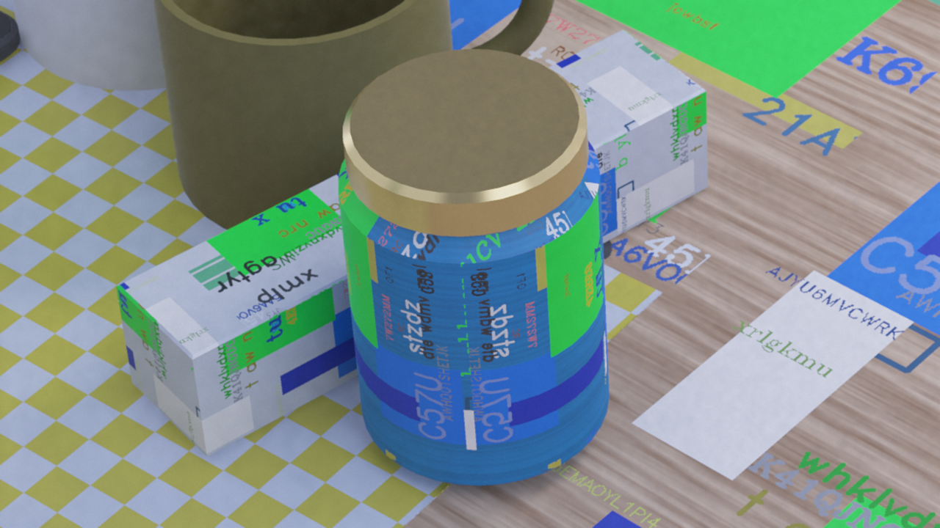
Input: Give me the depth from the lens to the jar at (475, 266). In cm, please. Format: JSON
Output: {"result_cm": 88.5}
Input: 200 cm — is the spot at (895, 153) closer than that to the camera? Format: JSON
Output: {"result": true}
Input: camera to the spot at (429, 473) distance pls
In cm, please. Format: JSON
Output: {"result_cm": 94.0}
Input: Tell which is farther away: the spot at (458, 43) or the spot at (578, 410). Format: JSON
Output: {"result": "spot at (458, 43)"}
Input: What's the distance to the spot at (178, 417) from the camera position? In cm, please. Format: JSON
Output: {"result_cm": 96.6}
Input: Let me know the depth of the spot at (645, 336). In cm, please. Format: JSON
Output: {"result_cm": 99.0}
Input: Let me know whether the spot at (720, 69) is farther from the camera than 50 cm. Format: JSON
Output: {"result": true}
